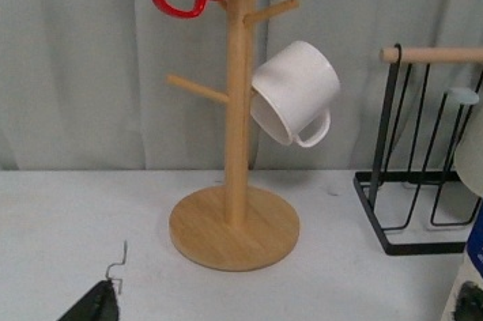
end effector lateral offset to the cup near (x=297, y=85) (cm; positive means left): -5
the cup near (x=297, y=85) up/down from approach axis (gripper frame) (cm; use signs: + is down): 10
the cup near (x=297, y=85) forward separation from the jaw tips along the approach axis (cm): 36
